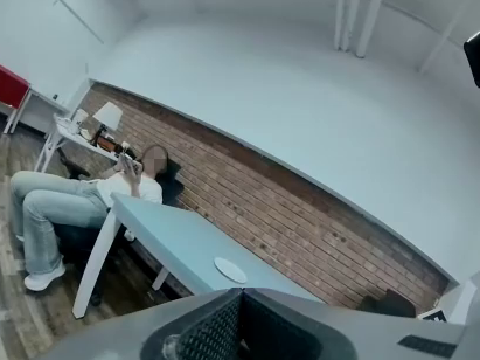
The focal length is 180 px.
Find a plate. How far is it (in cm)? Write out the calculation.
Position in the image: (230, 269)
Opposite edges: (214, 258), (246, 282)
Span in the image = sqrt((246 - 214)^2 + (282 - 258)^2) = 40 px
True span: about 16.0 cm
Depth = focal length * true span / span in the image = 180 * 16.0 / 40 = 72.0 cm
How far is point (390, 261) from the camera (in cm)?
101.0
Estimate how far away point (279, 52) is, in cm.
135.3
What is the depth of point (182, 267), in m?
0.529
